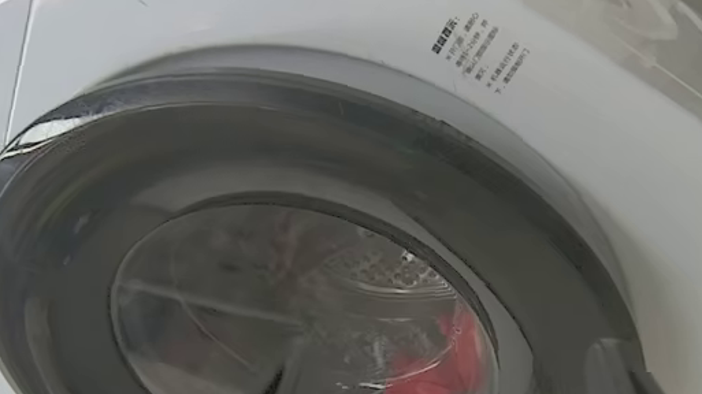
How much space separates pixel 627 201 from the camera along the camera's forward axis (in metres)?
0.351

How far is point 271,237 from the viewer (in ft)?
1.576

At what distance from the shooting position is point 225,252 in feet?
1.594

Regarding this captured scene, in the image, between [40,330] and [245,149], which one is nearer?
[245,149]

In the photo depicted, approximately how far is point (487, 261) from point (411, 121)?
92mm

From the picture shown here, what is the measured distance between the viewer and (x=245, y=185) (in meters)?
0.383

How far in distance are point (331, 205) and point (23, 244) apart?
0.187 metres

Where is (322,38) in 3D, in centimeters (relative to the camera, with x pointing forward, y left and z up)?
(34.7, 1.3, 7.8)

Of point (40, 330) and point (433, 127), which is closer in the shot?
point (433, 127)

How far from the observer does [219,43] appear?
14.22 inches

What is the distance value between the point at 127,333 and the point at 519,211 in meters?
0.306

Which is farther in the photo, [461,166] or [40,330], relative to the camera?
[40,330]

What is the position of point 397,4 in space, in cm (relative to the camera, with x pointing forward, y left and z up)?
(32.9, -2.4, 9.2)

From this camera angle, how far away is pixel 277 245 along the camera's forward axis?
48.6 cm

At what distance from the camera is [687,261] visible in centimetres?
36.1

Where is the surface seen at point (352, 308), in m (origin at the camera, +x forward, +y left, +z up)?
(0.517, -0.003, -0.088)

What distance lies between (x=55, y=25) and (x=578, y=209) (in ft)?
0.970

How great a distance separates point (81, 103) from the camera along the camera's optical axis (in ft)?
1.182

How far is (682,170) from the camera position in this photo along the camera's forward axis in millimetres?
334

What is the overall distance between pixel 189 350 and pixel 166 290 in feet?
0.238

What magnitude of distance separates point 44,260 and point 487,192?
274 mm
